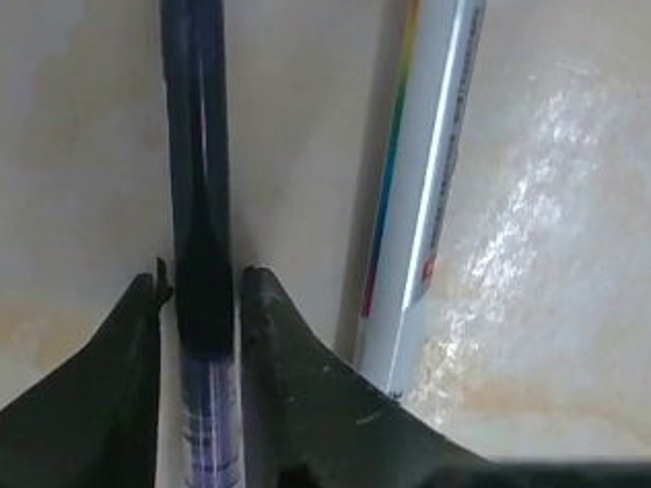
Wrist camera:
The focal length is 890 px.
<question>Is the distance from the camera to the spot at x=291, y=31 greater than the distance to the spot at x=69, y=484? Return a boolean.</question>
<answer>true</answer>
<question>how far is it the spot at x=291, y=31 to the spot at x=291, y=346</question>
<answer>5 cm</answer>
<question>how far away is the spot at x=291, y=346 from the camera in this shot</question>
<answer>11 cm</answer>
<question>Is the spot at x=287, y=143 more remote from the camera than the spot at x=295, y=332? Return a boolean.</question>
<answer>true</answer>
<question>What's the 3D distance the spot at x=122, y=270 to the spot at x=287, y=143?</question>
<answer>4 cm</answer>
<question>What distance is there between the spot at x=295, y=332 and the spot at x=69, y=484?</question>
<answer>5 cm</answer>
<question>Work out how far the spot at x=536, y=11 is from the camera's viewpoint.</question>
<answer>14 cm</answer>
